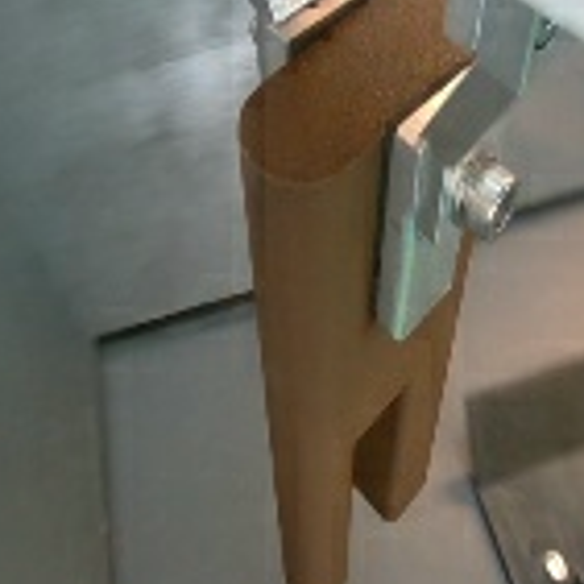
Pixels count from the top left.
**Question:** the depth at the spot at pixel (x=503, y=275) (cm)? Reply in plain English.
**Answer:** Looking through the camera, the spot at pixel (x=503, y=275) is about 44.2cm away.

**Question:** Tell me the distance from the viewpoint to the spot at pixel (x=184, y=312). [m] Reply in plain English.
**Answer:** In this image, the depth of the spot at pixel (x=184, y=312) is roughly 0.436m.

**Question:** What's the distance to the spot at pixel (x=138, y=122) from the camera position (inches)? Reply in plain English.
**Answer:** The spot at pixel (x=138, y=122) has a depth from the camera of 16.8in.

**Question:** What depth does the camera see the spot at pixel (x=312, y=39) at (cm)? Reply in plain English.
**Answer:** Relative to the camera, the spot at pixel (x=312, y=39) sits at a depth of 14.0cm.

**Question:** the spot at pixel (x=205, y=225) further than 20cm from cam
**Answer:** Yes.

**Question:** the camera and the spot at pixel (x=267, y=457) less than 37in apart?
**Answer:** Yes.

